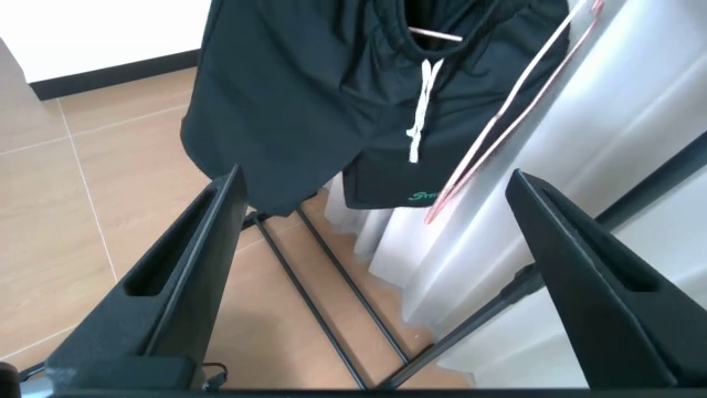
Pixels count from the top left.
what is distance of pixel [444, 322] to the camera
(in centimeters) That's 114.0 cm.
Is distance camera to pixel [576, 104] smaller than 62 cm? yes
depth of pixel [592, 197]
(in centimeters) Around 53.0 cm.
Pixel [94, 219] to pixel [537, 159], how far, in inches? 56.2 in or so.
